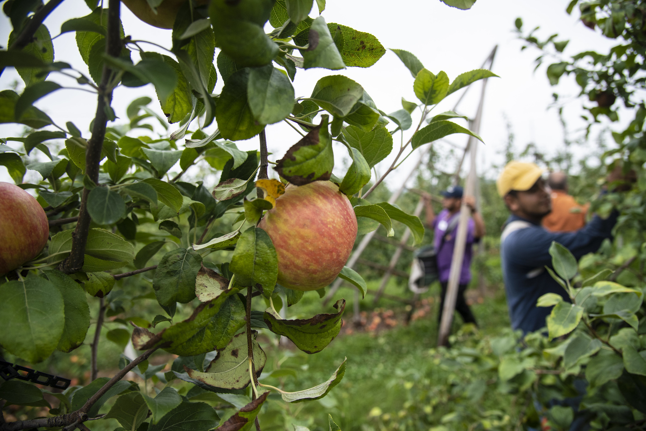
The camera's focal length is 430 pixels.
The overall length of the man in purple jacket located at <448, 242> works out to 1.38 meters.
The real-world width of the man in purple jacket located at <448, 242> is close to 0.50 meters.
The distance separating the man wearing yellow cap located at <536, 243> and the man in purple jacket located at <448, 242> is roughly 2.10 meters.
The range from the camera to the man wearing yellow cap located at <536, 243> is 2.24 meters.
